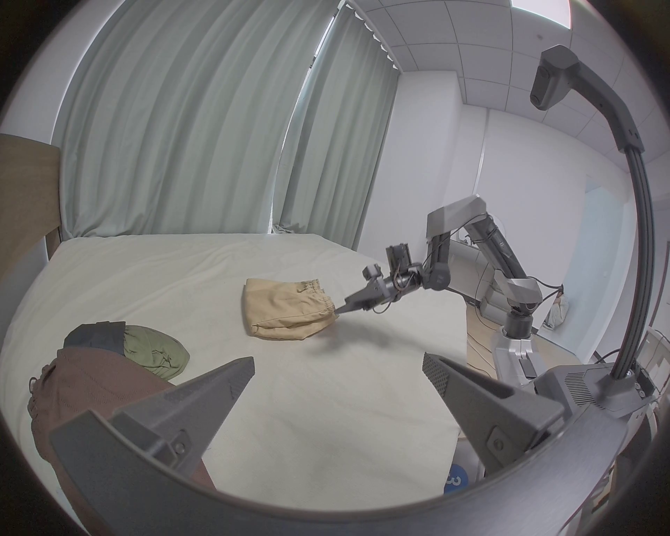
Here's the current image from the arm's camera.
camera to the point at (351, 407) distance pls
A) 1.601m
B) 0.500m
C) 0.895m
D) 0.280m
D)
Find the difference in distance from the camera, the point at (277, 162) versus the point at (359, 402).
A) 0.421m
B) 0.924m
B)
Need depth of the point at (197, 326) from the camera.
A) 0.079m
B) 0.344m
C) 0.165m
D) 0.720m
B)
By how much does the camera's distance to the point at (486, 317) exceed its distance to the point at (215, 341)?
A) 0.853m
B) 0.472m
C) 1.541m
C)
